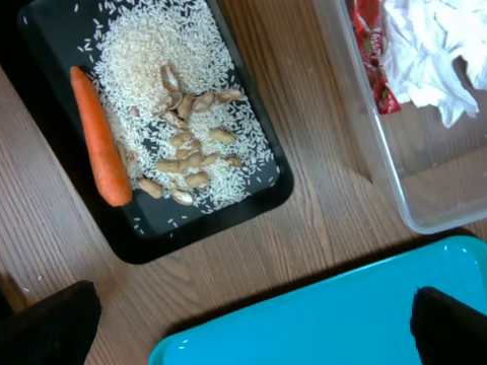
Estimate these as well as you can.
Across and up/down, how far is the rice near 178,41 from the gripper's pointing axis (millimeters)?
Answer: left: 73 millimeters, up: 57 millimeters
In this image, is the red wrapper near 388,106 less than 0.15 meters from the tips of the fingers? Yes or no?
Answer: no
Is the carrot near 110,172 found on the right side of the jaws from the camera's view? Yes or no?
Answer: no
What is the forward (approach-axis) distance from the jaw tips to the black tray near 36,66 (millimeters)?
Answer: roughly 247 millimeters
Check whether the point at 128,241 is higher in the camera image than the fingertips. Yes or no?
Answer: yes
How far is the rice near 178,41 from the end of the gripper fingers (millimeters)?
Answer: roughly 274 millimeters
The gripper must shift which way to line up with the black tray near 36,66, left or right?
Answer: left
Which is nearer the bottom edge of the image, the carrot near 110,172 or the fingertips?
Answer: the fingertips
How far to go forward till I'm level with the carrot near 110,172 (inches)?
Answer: roughly 8.3 inches
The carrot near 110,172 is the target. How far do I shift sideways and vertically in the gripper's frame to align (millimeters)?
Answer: left: 138 millimeters, down: 55 millimeters
